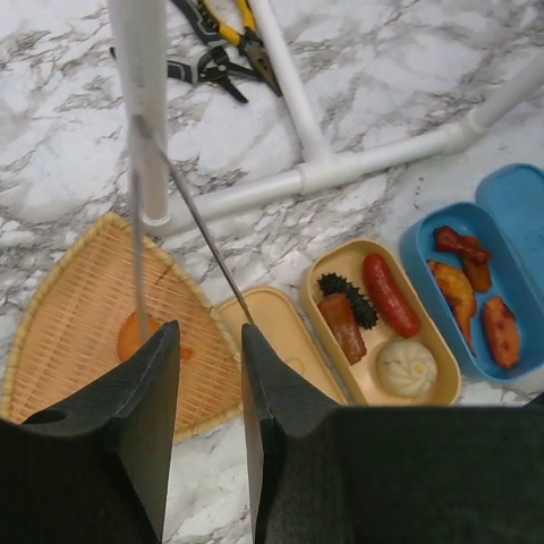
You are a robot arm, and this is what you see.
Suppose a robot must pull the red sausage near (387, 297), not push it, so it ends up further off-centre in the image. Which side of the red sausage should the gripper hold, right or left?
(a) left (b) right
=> b
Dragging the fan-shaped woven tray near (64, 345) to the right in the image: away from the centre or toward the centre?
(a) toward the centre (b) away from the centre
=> a
